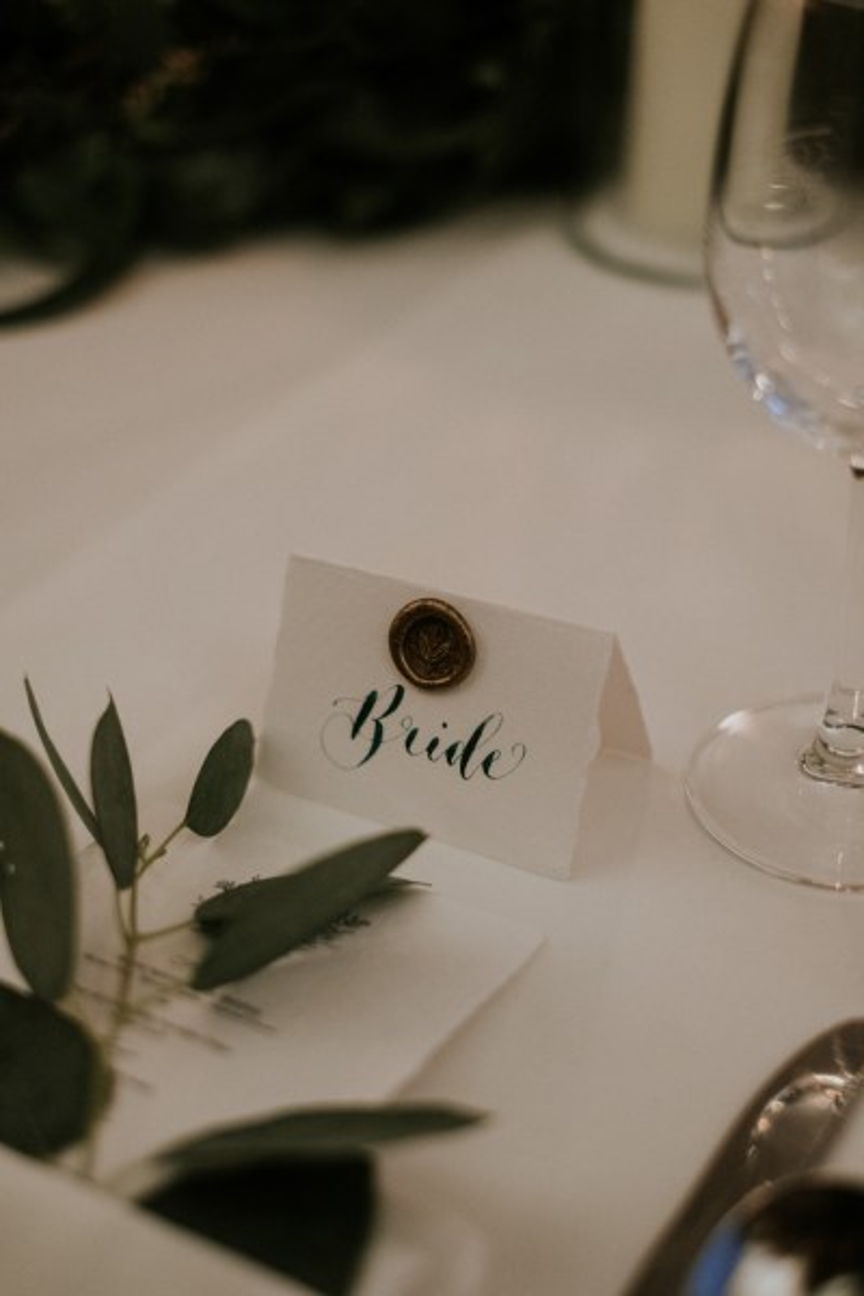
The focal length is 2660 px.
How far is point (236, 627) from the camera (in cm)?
78.6
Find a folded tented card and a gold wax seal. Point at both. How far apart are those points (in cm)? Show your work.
Folded tented card: at (443, 713), depth ≈ 66.8 cm
Gold wax seal: at (433, 644), depth ≈ 66.3 cm
Difference across the image ≈ 1.8 cm
Depth difference = 66.8 − 66.3 = 0.5 cm
Distance = √(difference across the image² + depth difference²) = √(1.8² + 0.5²) = 1.9 cm
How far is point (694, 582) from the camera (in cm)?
81.4
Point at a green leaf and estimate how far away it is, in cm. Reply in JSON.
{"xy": [318, 1132], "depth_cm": 52.9}
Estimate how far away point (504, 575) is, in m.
0.819
